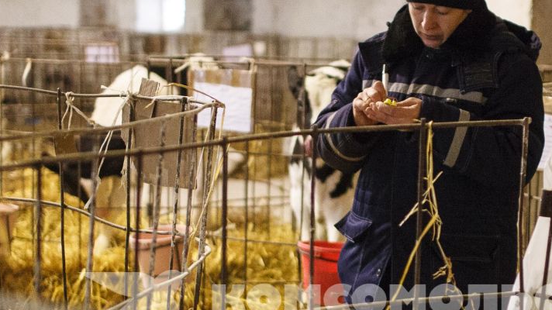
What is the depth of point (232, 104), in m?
6.12
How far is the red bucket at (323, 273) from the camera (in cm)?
548.0
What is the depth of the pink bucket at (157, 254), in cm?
595.3
